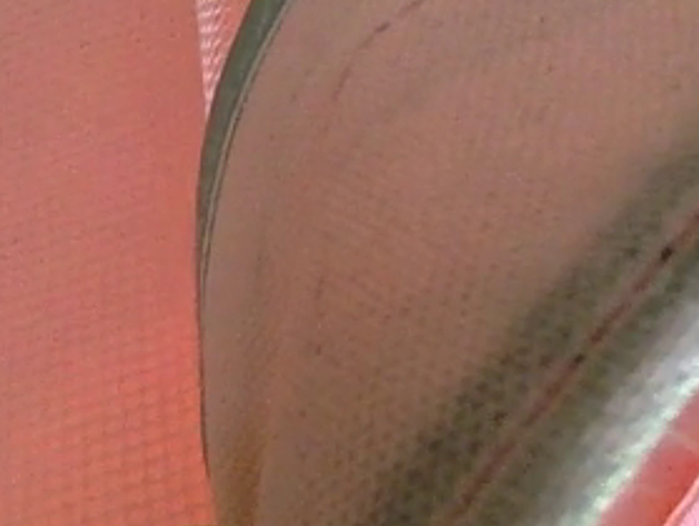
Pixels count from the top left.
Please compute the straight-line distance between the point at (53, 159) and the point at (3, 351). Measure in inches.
1.4 inches
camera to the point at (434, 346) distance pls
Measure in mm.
64 millimetres
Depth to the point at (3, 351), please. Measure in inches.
6.5 inches
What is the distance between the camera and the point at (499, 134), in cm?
7.0 centimetres
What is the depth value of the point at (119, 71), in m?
0.182 metres
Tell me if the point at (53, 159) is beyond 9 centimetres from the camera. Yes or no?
yes
